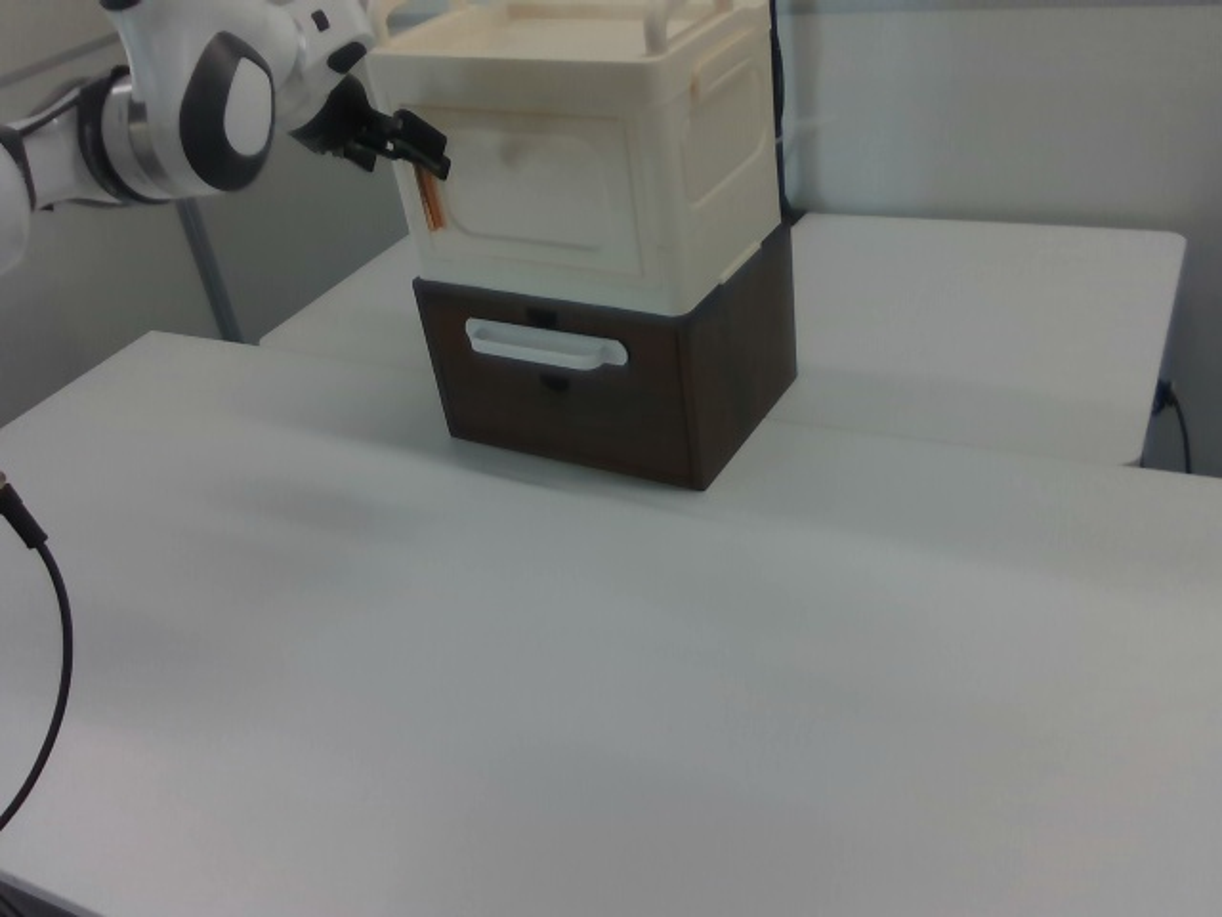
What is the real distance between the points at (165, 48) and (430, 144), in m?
0.281
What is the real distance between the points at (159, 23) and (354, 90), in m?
0.207
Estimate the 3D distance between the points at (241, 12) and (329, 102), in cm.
12.5
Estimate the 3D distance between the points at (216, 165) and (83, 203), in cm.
14.1
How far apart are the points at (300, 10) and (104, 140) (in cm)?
20.2
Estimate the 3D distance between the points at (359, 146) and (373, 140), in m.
0.013
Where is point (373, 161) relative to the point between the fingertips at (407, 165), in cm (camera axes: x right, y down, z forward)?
-3.8, -0.8, 1.7
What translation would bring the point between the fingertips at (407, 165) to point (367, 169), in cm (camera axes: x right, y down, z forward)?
-4.2, 0.1, 1.2
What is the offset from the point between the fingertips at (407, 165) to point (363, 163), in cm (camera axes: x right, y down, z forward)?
-4.5, -0.3, 0.5
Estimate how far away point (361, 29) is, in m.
0.945
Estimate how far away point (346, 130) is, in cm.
101.7
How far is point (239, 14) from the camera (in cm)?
87.5
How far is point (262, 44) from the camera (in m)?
0.902
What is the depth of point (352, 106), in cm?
100.9
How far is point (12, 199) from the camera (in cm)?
69.3
